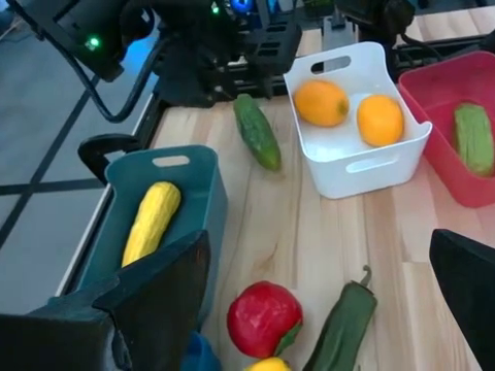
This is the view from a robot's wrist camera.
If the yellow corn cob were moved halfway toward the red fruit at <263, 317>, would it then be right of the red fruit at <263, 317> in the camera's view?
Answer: No.
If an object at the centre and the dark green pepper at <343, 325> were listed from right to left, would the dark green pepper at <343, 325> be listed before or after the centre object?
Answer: Before.
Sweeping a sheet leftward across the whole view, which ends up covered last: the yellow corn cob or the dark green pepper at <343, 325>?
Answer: The yellow corn cob.
